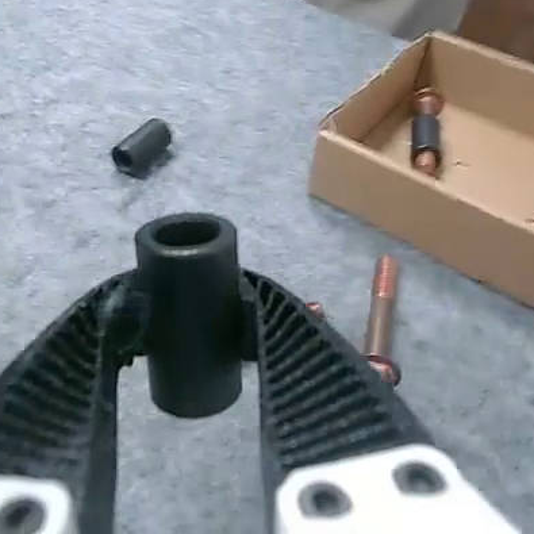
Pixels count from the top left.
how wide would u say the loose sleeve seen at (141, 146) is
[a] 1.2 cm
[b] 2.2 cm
b
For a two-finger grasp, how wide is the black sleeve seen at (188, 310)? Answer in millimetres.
19 mm
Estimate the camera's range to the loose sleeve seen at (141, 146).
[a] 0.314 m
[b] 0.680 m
a
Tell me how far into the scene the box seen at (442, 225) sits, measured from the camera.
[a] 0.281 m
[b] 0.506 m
a
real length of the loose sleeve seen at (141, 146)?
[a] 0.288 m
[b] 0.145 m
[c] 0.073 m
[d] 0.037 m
d
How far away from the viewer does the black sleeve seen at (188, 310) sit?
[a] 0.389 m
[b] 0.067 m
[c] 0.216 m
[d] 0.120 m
d
